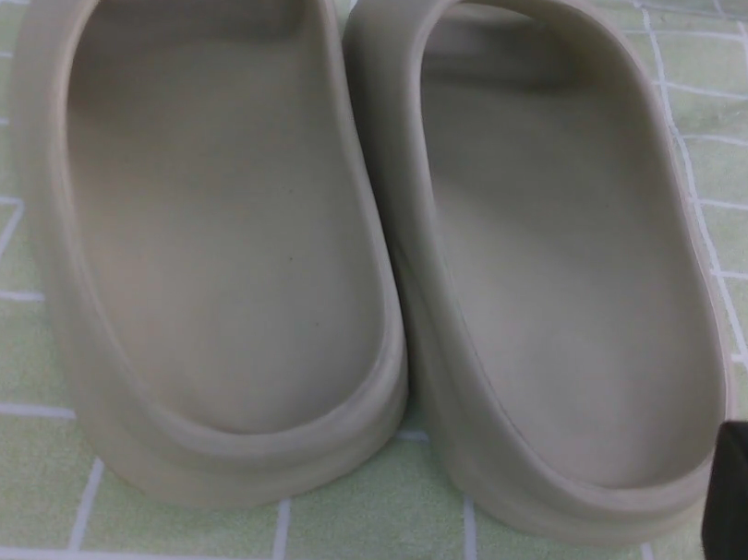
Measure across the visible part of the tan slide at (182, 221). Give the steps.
True size ≈ 9.4 cm
Opposite edges: (36, 253), (368, 181)
Apparent size = √((368 - 36)² + (253 - 181)²) = 340 px
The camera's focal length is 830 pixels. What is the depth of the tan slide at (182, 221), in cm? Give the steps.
Distance from the camera = focal length × true size / apparent size = 830 × 9.4 / 340 = 22.9 cm
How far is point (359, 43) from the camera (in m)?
0.284
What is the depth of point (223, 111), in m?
0.285
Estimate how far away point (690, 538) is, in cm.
22.6
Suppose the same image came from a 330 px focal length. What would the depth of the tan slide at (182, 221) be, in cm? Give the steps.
Distance from the camera = focal length × true size / apparent size = 330 × 9.4 / 340 = 9.1 cm
